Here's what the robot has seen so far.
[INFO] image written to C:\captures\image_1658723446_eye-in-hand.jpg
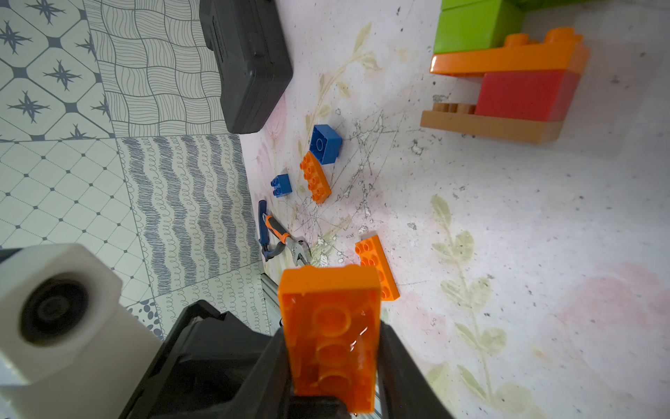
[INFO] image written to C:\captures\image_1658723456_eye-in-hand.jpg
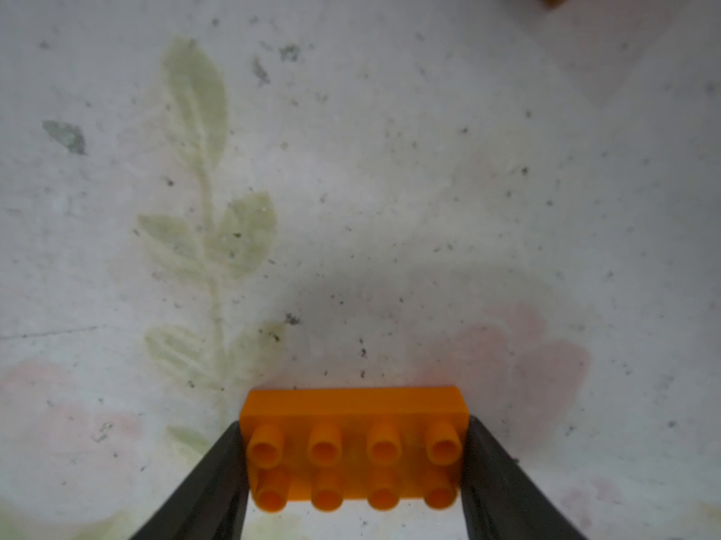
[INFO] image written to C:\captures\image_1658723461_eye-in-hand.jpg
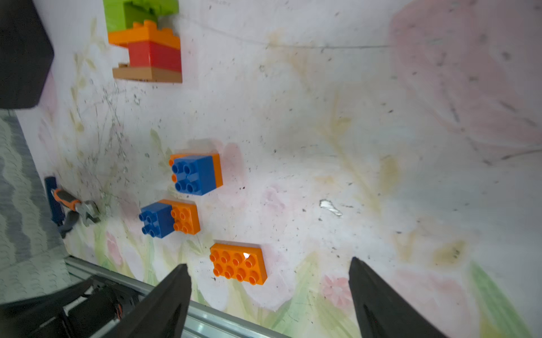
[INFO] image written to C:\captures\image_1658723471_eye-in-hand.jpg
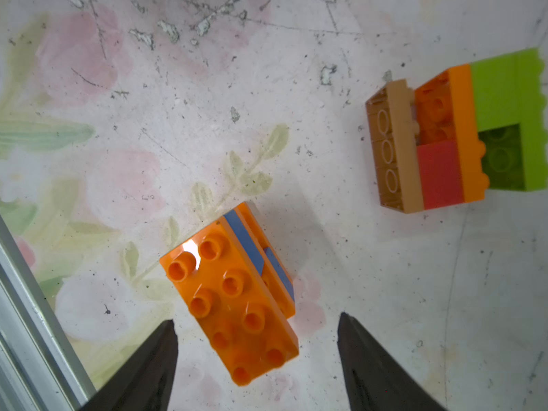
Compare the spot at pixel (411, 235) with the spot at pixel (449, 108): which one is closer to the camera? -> the spot at pixel (449, 108)
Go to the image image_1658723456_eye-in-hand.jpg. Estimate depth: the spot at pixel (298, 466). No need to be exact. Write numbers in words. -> nine centimetres
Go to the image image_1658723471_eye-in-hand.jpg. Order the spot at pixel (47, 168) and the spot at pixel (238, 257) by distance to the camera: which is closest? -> the spot at pixel (238, 257)
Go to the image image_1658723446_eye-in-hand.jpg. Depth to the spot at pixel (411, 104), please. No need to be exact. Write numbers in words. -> nineteen centimetres
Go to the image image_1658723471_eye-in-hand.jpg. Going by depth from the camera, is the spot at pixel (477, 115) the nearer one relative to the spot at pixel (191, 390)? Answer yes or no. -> yes
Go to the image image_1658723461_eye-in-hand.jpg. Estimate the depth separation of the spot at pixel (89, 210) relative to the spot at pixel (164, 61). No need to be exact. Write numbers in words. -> eighteen centimetres
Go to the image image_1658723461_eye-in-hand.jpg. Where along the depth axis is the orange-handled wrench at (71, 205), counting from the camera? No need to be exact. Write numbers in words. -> thirty-nine centimetres
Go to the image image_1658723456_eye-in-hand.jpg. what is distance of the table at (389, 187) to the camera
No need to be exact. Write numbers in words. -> eight centimetres
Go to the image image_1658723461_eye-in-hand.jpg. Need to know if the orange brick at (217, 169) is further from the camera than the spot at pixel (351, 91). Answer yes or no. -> yes
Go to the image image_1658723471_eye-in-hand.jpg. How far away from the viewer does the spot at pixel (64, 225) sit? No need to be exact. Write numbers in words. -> seventeen centimetres
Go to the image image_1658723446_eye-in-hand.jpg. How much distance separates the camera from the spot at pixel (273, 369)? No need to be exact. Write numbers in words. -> seven centimetres
